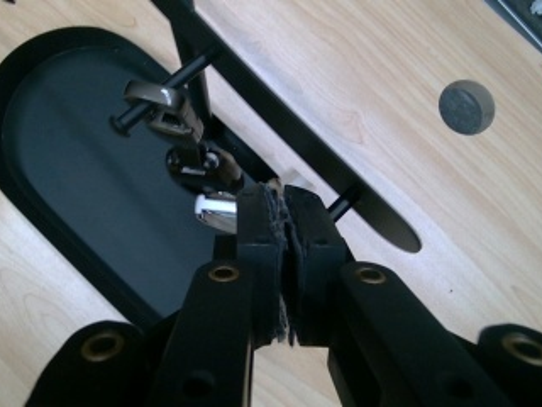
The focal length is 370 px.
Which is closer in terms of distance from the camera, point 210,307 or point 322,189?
point 210,307

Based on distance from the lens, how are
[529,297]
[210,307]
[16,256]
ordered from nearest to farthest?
[210,307]
[16,256]
[529,297]

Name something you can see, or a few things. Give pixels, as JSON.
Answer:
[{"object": "keyring", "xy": [214, 207]}]

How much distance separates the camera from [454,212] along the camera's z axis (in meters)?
0.33

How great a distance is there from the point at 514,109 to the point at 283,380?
0.31m

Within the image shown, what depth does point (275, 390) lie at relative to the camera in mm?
295

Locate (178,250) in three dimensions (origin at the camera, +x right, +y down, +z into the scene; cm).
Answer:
(-7.5, 3.8, 29.6)

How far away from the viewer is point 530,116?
34.0 cm

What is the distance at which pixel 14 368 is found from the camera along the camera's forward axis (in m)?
0.28

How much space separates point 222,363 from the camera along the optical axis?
5.2 centimetres

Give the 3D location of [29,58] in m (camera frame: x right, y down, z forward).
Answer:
(-0.195, -0.117, 0.282)

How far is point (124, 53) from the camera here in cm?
30.0

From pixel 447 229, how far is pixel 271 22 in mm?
234

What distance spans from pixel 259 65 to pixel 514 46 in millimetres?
229

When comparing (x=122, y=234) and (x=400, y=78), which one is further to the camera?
(x=400, y=78)

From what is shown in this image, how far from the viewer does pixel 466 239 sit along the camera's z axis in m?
0.32

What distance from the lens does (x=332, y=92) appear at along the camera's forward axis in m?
0.32

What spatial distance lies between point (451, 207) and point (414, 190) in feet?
0.12
